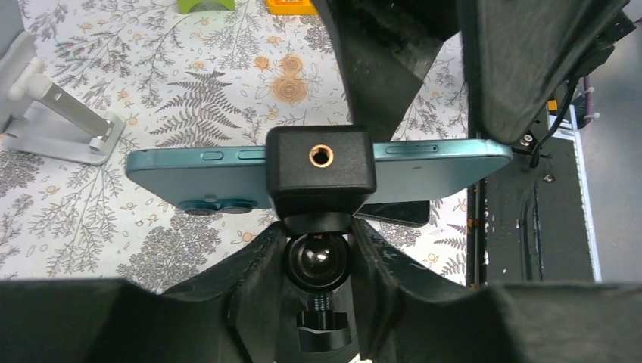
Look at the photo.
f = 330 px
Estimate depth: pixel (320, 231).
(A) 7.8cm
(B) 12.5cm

B

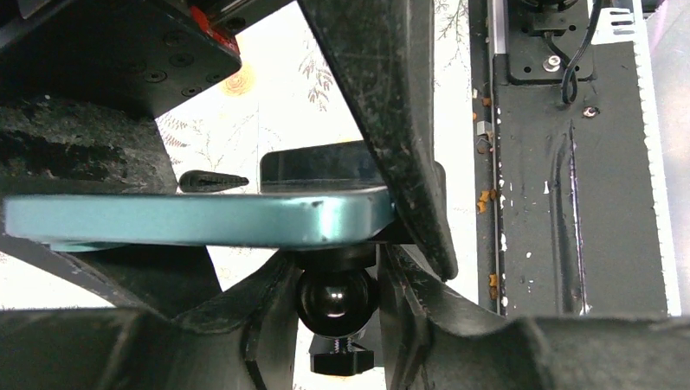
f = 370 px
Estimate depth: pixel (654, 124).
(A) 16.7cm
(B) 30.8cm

B

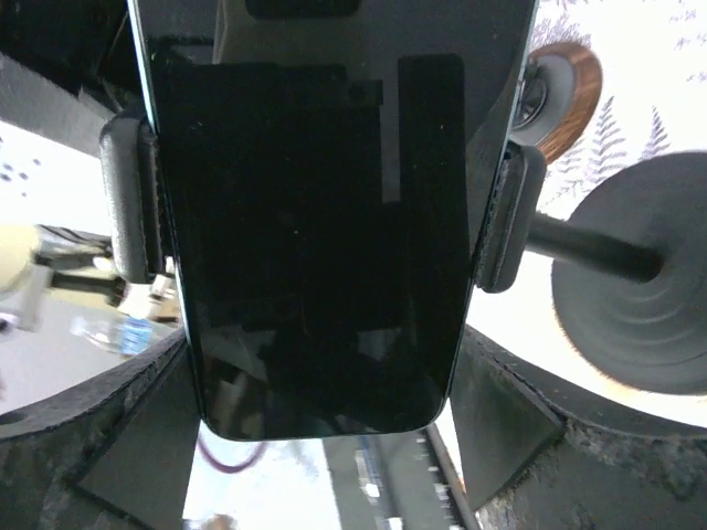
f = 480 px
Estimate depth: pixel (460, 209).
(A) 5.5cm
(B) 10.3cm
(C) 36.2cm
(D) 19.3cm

B

